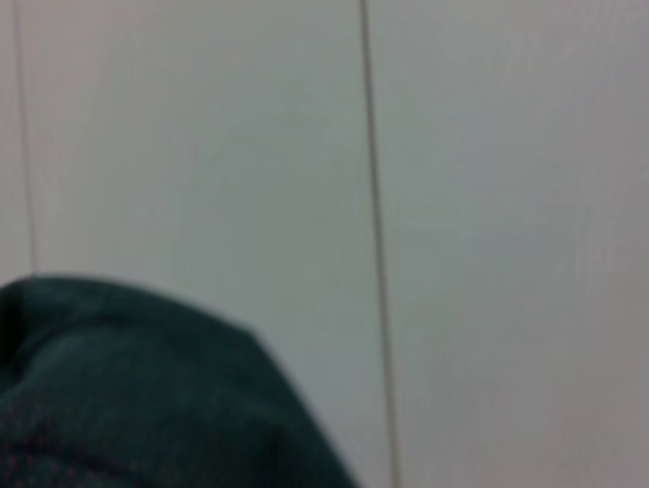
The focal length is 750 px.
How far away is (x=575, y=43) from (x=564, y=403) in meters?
0.208

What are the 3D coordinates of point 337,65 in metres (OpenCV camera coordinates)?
(0.008, -0.120, 0.514)

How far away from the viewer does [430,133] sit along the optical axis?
0.481 metres

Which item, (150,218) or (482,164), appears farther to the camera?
(150,218)

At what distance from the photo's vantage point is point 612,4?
42.1cm

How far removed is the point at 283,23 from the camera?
0.535 metres

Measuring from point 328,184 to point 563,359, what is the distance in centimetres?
19.1

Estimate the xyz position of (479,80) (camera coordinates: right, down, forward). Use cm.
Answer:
(9.4, -9.9, 46.2)

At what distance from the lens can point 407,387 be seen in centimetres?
50.2

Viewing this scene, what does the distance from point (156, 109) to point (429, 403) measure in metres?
0.314

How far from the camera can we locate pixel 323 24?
1.700 feet

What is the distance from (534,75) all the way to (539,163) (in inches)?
2.00

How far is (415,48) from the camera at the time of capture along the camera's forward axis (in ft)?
1.585

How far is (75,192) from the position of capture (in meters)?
0.668

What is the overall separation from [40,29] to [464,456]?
511mm

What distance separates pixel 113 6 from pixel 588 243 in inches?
16.64

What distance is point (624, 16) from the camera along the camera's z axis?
418 mm

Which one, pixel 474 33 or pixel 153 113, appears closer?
pixel 474 33

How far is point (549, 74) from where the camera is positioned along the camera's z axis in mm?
441

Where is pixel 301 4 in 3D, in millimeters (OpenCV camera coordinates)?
(-16, -165, 526)
